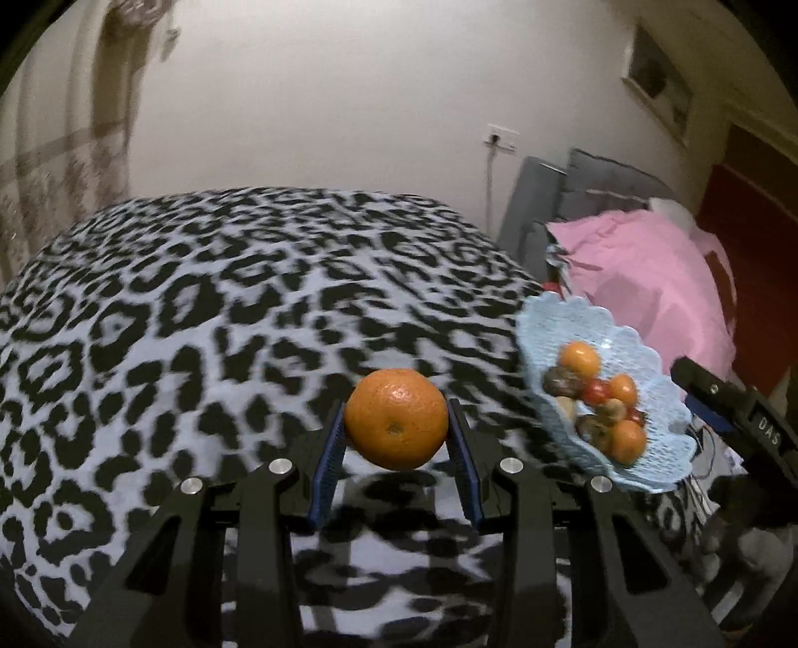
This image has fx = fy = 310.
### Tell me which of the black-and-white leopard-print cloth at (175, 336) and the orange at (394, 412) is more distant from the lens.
the black-and-white leopard-print cloth

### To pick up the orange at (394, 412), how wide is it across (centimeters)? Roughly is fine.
4 cm

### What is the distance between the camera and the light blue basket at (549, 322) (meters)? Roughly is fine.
0.28 m

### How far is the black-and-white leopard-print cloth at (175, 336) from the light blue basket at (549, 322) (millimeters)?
339 mm

